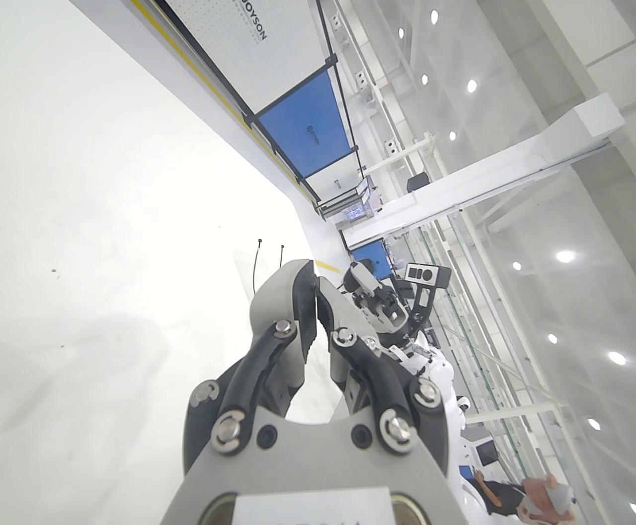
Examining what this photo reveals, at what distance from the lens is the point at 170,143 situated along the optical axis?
0.923 ft

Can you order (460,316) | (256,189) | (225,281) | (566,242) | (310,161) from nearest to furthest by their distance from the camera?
1. (225,281)
2. (256,189)
3. (310,161)
4. (566,242)
5. (460,316)

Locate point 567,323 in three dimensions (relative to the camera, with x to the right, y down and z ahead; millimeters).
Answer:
(3587, 808, 3070)

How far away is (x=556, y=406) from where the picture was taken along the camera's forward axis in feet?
10.995

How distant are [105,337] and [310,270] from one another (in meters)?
0.157

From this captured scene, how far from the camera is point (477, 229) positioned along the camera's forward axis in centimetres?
394.4

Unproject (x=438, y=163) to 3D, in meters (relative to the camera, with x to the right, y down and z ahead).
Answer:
(2.255, -1.757, 3.840)

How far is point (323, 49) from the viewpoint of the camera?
1.519 m

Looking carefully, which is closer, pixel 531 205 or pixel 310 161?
pixel 310 161

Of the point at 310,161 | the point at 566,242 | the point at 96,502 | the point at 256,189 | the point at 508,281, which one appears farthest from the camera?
the point at 508,281

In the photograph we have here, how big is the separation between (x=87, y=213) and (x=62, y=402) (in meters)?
0.129

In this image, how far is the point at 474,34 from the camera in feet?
9.749

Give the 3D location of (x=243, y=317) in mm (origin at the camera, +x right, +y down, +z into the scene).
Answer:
(-91, 73, 305)

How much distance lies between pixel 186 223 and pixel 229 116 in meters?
1.612

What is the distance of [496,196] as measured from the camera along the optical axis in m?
3.438

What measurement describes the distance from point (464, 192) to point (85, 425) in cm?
363.9

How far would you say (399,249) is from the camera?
4236mm

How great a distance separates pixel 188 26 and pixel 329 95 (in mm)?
1009

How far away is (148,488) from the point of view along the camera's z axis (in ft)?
0.497

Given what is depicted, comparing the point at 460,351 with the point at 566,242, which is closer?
the point at 566,242

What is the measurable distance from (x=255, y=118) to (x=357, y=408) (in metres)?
2.108

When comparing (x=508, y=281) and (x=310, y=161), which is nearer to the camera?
(x=310, y=161)

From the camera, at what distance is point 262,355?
0.080m
